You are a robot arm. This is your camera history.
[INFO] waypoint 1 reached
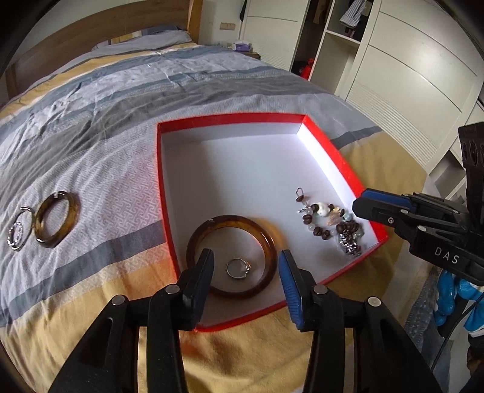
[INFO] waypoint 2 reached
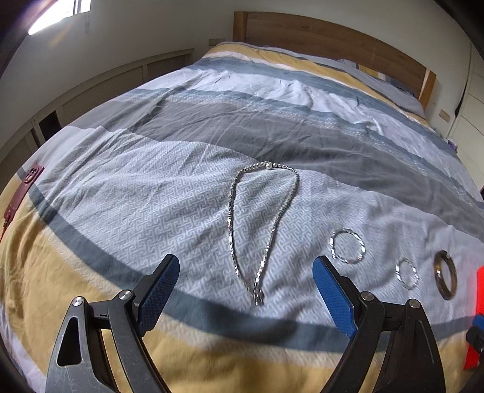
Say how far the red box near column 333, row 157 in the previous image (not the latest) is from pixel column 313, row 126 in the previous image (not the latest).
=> The distance is about 0.055 meters.
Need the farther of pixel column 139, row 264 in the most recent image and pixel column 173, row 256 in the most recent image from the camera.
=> Pixel column 139, row 264 in the most recent image lies farther out.
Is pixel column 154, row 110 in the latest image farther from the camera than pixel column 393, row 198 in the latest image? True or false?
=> true
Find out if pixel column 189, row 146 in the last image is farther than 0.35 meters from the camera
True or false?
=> false
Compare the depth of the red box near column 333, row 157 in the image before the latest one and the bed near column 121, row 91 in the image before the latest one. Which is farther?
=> The bed, it's more distant.
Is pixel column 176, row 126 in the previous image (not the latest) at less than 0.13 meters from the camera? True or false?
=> false
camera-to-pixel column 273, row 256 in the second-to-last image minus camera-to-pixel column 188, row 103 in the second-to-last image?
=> My estimate is -0.135 meters.
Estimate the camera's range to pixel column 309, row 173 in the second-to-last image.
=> 0.231 meters.
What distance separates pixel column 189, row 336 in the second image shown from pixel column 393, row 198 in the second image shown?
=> Looks like 0.295 meters.
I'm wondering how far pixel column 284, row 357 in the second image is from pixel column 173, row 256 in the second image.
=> Approximately 0.106 meters.
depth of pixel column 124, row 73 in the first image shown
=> Maybe 0.449 meters.
